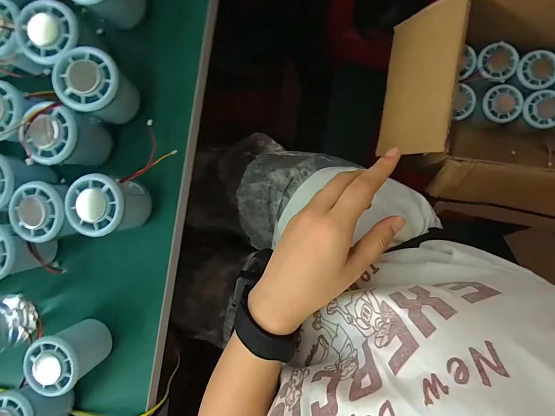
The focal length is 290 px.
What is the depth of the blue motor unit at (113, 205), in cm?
29.1
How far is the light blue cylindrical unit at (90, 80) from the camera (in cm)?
28.8
